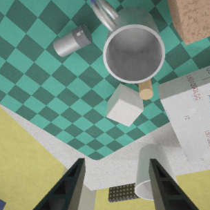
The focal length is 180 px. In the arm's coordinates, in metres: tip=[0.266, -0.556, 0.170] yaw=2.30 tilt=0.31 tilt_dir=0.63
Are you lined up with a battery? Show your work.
Battery: pixel (72, 41)
Going straight down, the gripper lands at: (122, 50)
Error right in the picture ≈ -0.067 m
Error up in the picture ≈ 0.021 m
Picture right, in the arm's axes = (cos(yaw), sin(yaw)) = (cos(2.30), sin(2.30)) = (-0.666, 0.746)
Picture up, in the arm's axes = (-sin(yaw), cos(yaw)) = (-0.746, -0.666)
Move = error right × picture right + error up × picture up = -0.067 × (-0.666, 0.746) + 0.021 × (-0.746, -0.666) = (0.029, -0.064) m
New position = tip + move = (0.266, -0.556) + (0.029, -0.064) = (0.295, -0.620) m
Length of the move = √(0.029² + (-0.064)²) = 0.070 m
Lined up (within 0.02 m)? 0.070 ≥ 0.02, so no
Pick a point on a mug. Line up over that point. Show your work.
Mug: pixel (129, 45)
Going straight down, the gripper lands at: (122, 50)
Error right in the picture ≈ 0.010 m
Error up in the picture ≈ 0.008 m
Picture right, in the arm's axes = (cos(yaw), sin(yaw)) = (cos(2.30), sin(2.30)) = (-0.666, 0.746)
Picture up, in the arm's axes = (-sin(yaw), cos(yaw)) = (-0.746, -0.666)
Move = error right × picture right + error up × picture up = 0.010 × (-0.666, 0.746) + 0.008 × (-0.746, -0.666) = (-0.013, 0.002) m
New position = tip + move = (0.266, -0.556) + (-0.013, 0.002) = (0.253, -0.554) m
Length of the move = √((-0.013)² + 0.002²) = 0.013 m
Lined up to begin with (within 0.02 m)? 0.013 < 0.02, so yes
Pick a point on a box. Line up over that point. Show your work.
Box: pixel (193, 6)
Going straight down, the gripper lands at: (122, 50)
Error right in the picture ≈ 0.068 m
Error up in the picture ≈ 0.075 m
Picture right, in the arm's axes = (cos(yaw), sin(yaw)) = (cos(2.30), sin(2.30)) = (-0.666, 0.746)
Picture up, in the arm's axes = (-sin(yaw), cos(yaw)) = (-0.746, -0.666)
Move = error right × picture right + error up × picture up = 0.068 × (-0.666, 0.746) + 0.075 × (-0.746, -0.666) = (-0.101, 0.001) m
New position = tip + move = (0.266, -0.556) + (-0.101, 0.001) = (0.165, -0.555) m
Length of the move = √((-0.101)² + 0.001²) = 0.101 m
Lined up to begin with (within 0.02 m)? 0.101 ≥ 0.02, so no
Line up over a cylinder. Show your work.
Cylinder: pixel (146, 90)
Going straight down, the gripper lands at: (122, 50)
Error right in the picture ≈ 0.032 m
Error up in the picture ≈ -0.022 m
Picture right, in the arm's axes = (cos(yaw), sin(yaw)) = (cos(2.30), sin(2.30)) = (-0.666, 0.746)
Picture up, in the arm's axes = (-sin(yaw), cos(yaw)) = (-0.746, -0.666)
Move = error right × picture right + error up × picture up = 0.032 × (-0.666, 0.746) + (-0.022) × (-0.746, -0.666) = (-0.005, 0.039) m
New position = tip + move = (0.266, -0.556) + (-0.005, 0.039) = (0.261, -0.517) m
Length of the move = √((-0.005)² + 0.039²) = 0.039 m
Lined up to begin with (within 0.02 m)? 0.039 ≥ 0.02, so no
